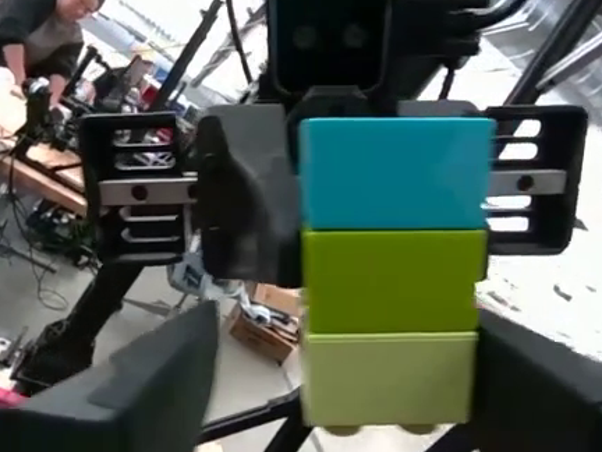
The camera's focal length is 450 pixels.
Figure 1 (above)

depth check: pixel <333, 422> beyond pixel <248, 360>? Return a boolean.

False

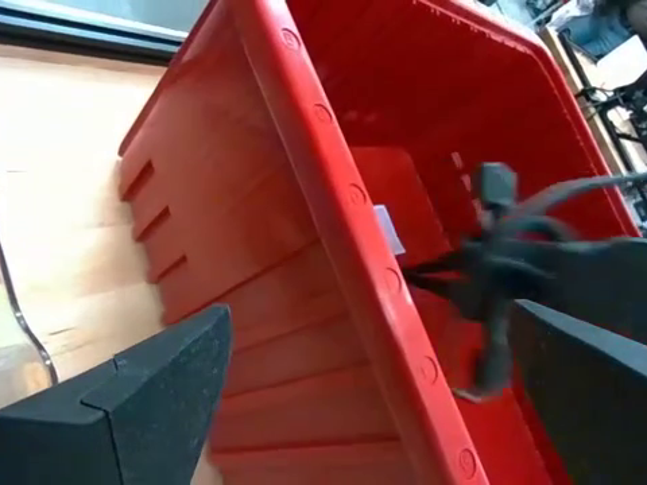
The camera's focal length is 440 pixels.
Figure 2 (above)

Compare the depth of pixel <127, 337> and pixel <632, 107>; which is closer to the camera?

pixel <127, 337>

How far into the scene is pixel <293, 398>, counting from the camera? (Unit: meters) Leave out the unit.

0.21

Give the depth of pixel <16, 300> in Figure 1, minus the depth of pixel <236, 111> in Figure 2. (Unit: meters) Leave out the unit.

2.07

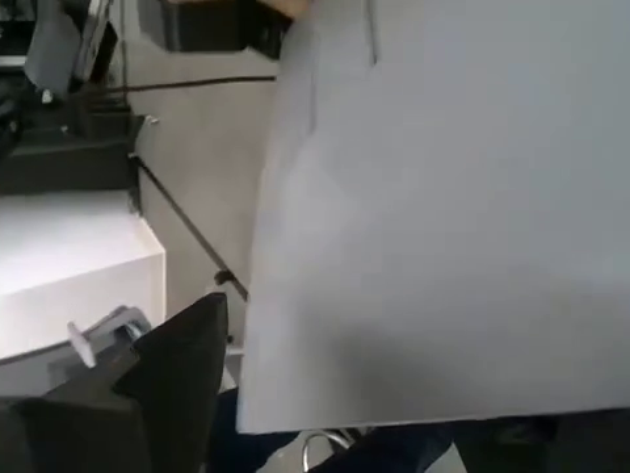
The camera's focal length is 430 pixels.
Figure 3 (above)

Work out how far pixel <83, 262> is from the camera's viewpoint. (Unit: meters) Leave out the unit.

2.53

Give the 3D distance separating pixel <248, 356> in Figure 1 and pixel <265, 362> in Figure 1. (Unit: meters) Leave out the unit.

0.16

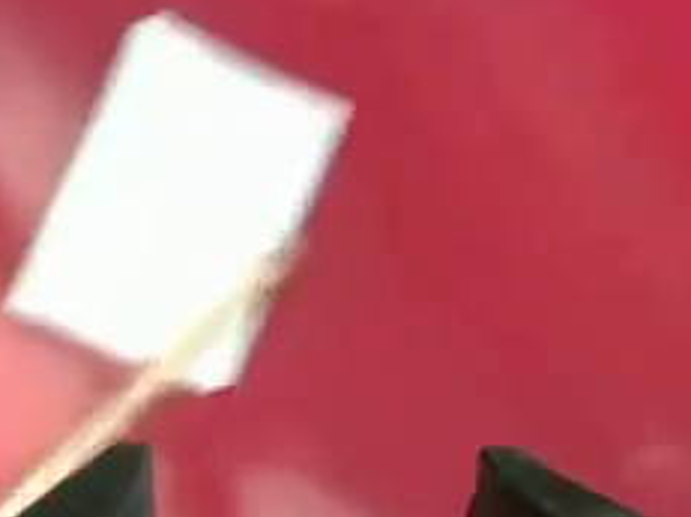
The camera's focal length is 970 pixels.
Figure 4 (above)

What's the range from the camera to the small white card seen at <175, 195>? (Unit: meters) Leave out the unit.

0.26

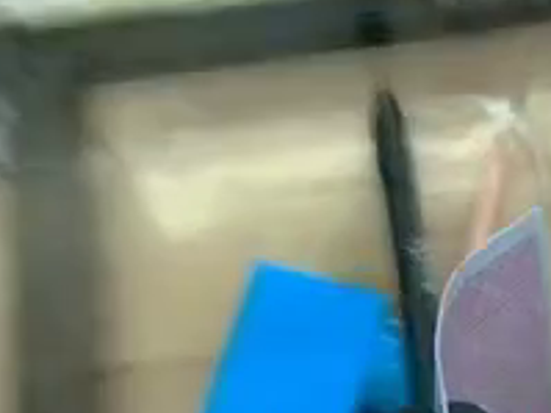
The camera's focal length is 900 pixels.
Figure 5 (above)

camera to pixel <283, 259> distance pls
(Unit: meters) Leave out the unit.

0.29

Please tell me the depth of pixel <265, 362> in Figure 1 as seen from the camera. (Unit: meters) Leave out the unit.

3.41

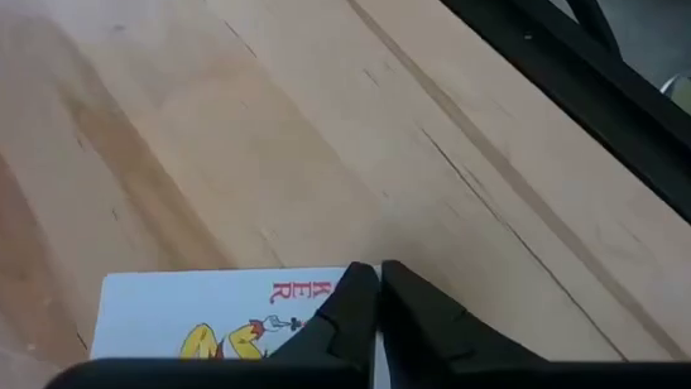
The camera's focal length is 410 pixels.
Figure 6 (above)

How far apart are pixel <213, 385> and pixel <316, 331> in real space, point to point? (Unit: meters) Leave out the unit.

0.03

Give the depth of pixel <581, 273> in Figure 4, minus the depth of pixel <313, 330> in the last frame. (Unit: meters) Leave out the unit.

0.22

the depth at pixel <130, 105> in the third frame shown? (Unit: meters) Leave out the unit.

2.64

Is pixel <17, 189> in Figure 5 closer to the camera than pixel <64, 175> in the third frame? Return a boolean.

True

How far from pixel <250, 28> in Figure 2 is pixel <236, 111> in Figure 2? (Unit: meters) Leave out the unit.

0.04

